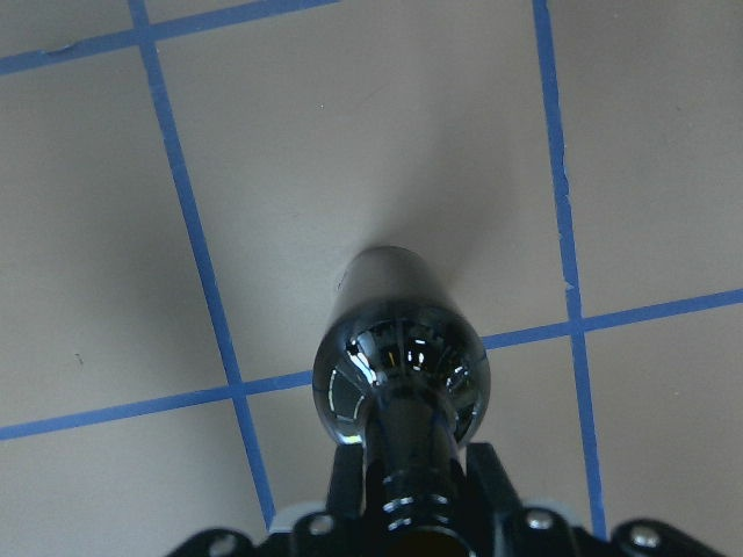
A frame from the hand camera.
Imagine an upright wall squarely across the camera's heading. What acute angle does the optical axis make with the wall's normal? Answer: approx. 77 deg
